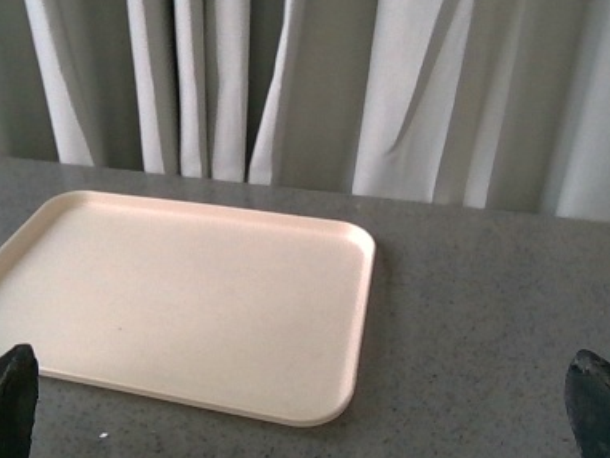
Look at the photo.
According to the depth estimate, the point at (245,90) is 59 cm from the camera.
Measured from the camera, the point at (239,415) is 40 cm away.
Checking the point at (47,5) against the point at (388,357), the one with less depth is the point at (388,357).
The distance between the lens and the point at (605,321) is 49 cm.
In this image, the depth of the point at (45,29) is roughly 58 cm.
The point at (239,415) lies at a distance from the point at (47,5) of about 41 cm.
